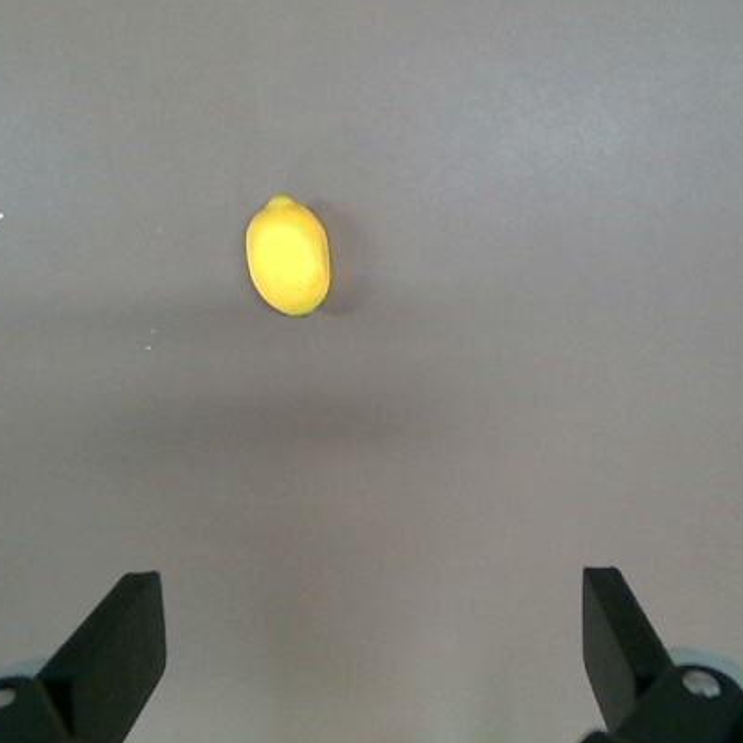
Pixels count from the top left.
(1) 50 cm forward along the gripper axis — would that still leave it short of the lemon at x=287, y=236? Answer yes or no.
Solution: no
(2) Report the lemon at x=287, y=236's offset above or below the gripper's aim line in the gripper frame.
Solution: up 8.1 cm
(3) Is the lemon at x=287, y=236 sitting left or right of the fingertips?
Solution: left
